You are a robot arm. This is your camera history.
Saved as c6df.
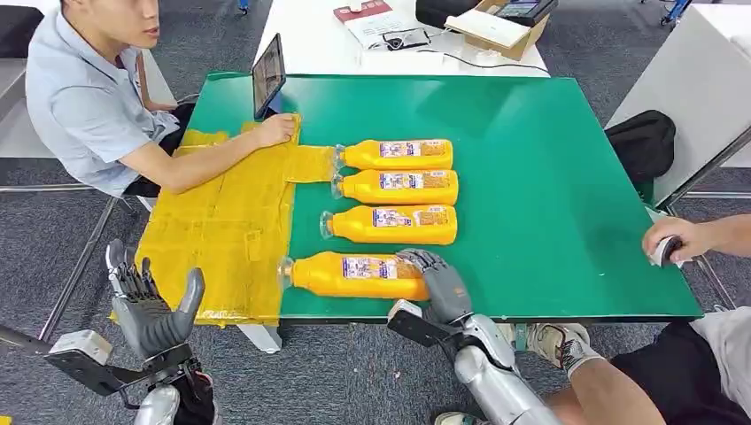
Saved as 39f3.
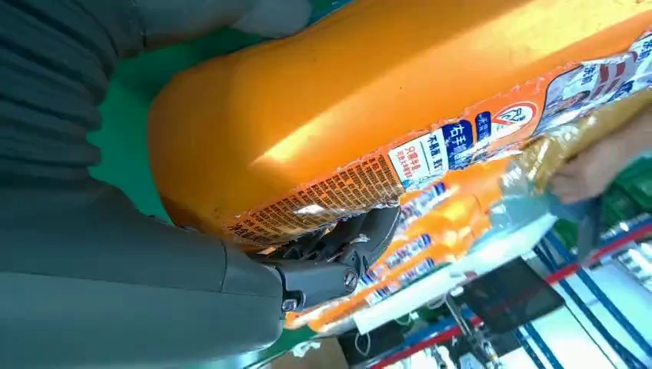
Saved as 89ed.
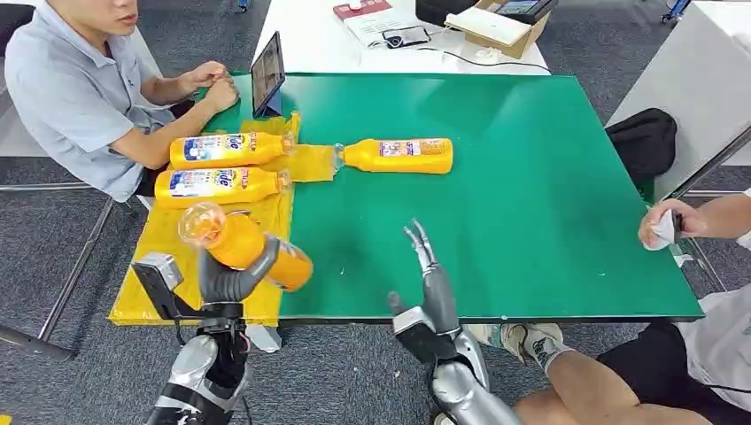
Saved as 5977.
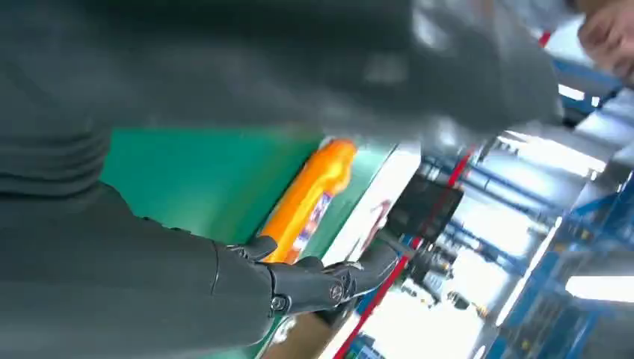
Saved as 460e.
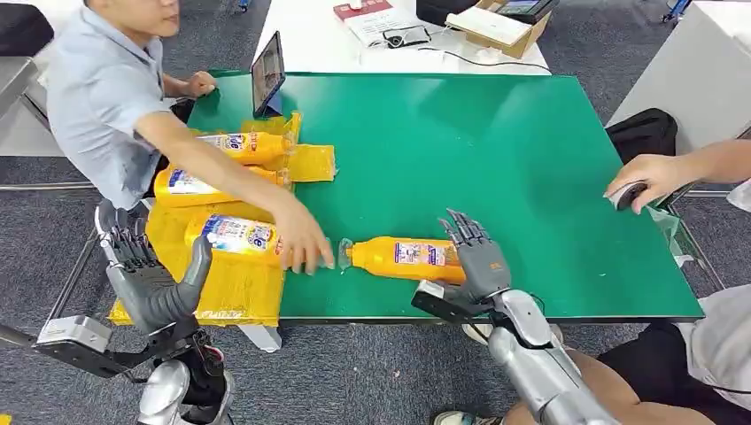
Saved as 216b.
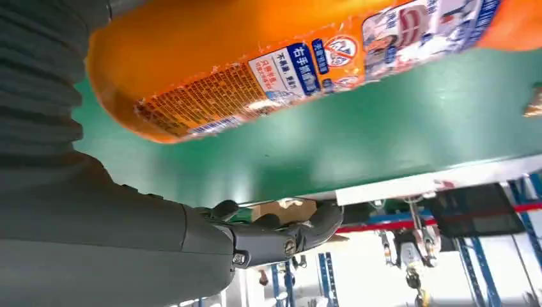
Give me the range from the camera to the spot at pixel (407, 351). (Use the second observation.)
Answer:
228 centimeters
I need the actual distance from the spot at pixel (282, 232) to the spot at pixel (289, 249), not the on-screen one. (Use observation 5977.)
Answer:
3 centimeters
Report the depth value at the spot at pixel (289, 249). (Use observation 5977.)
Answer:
48 centimeters
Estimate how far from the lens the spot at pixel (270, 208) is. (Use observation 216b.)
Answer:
94 centimeters
